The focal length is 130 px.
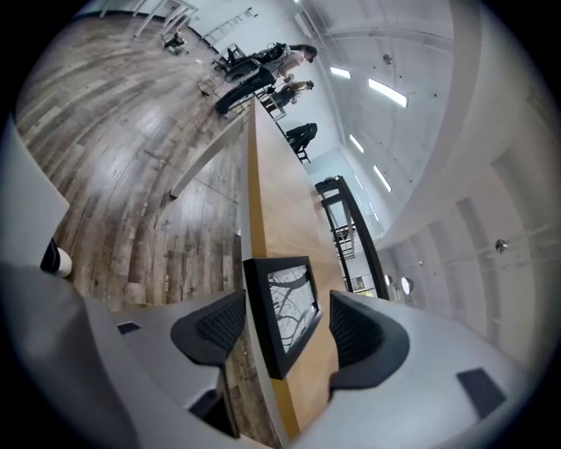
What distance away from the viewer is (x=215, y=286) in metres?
0.839

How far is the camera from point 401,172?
366.3cm

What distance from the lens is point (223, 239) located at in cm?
106.1

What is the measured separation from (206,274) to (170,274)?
253 mm

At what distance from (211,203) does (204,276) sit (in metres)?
0.618

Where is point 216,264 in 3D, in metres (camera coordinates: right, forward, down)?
(-0.504, 0.923, 0.290)

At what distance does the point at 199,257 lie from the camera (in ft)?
2.656

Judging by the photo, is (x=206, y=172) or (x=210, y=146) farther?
(x=206, y=172)

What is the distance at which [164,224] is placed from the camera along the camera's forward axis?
646 mm

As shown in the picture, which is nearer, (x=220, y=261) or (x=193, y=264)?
(x=193, y=264)

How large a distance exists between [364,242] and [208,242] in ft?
3.829

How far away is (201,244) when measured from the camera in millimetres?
857

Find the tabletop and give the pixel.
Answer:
(272, 210)

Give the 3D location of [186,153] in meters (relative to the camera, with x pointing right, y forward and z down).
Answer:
(-0.839, 0.911, -0.624)

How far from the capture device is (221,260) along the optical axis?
97.2 cm

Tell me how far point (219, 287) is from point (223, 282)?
0.045m

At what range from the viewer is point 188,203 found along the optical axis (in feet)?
2.782
